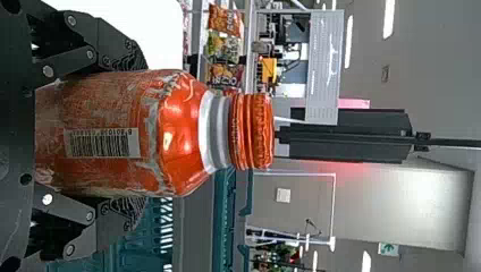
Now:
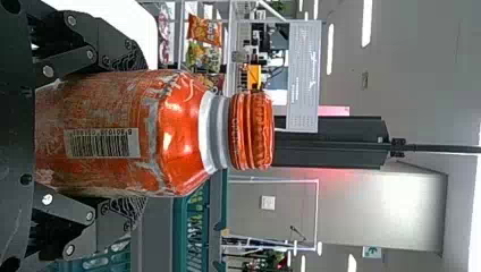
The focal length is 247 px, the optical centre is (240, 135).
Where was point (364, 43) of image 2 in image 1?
[386, 35]
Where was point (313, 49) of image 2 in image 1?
[334, 40]
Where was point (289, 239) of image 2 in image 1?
[304, 232]
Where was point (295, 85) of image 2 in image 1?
[314, 77]
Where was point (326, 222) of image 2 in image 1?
[342, 217]
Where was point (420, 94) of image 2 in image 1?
[445, 87]
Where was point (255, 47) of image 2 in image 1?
[271, 39]
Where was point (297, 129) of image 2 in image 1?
[317, 121]
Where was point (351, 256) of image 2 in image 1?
[365, 253]
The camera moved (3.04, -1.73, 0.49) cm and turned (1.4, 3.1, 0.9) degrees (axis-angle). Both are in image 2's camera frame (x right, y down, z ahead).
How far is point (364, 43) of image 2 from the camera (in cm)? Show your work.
In image 1: (386, 35)
Lens distortion: small
Without the rotation = (386, 35) rotated by (-1.4, -3.1, -0.9) degrees = (366, 43)
Shift in x = 366 − 364 = 2 px, too small to triangulate
Depth by eye ≈ 415.6 cm
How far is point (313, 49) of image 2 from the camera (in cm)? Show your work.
In image 1: (334, 40)
Lens distortion: small
Without the rotation = (334, 40) rotated by (-1.4, -3.1, -0.9) degrees = (317, 47)
Shift in x = 317 − 313 = 4 px, too small to triangulate
Depth by eye ≈ 151.5 cm
